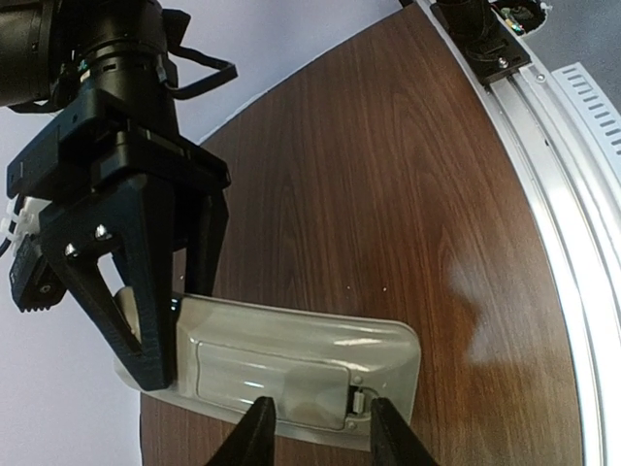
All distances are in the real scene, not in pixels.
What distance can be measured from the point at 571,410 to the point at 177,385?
265mm

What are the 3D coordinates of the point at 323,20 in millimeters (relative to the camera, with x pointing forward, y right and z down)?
(494, 8, -398)

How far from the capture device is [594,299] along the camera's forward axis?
7.49 inches

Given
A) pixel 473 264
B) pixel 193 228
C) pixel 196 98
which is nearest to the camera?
pixel 193 228

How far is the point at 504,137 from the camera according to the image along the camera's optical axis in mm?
278

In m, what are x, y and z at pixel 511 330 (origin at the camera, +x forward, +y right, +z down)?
(0.227, 0.156, 0.071)

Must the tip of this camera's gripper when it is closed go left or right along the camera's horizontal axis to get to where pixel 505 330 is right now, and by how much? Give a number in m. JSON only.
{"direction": "right", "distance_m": 0.150}

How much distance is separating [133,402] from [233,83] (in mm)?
704

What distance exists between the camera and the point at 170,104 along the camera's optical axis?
13.2 centimetres

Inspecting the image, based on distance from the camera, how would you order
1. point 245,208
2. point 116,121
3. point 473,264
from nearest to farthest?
1. point 116,121
2. point 473,264
3. point 245,208

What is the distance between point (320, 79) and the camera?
0.492 meters

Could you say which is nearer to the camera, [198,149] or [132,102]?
[132,102]

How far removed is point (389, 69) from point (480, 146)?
19.3cm

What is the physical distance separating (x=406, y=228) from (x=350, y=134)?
162 mm

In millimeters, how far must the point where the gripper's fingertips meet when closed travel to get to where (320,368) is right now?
14

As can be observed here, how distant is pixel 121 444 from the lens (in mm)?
505

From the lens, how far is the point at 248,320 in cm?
10.9

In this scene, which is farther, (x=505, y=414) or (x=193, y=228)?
(x=505, y=414)

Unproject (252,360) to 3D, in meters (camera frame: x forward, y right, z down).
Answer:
(0.104, -0.022, 0.040)

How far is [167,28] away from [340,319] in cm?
17.7

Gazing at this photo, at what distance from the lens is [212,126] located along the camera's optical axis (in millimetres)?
697

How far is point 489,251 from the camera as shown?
0.259 meters

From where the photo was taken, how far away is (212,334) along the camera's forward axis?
109 mm

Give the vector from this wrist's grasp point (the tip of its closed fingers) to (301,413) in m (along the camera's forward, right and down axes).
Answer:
(0.006, -0.007, 0.004)

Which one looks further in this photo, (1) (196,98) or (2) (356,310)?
(1) (196,98)

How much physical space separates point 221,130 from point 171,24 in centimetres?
53.1

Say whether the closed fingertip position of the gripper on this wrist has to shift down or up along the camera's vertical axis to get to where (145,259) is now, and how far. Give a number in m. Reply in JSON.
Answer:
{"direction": "up", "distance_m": 0.047}
